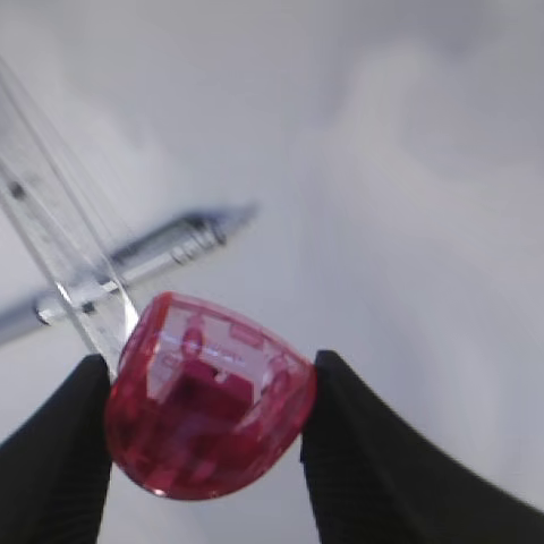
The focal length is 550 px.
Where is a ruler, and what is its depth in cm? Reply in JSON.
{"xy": [48, 204], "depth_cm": 21.5}
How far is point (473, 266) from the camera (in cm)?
19.8
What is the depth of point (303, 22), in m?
0.173
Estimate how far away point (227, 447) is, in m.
0.109
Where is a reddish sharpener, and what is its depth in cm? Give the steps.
Location: (212, 399)
Edges: (119, 365), (286, 448)
Span in the image = √((286 - 119)² + (448 - 365)²) = 186 px
Physical span ≈ 3.6 cm
Distance from the camera = focal length × physical span / span in the image = 550 × 3.6 / 186 = 10.6 cm
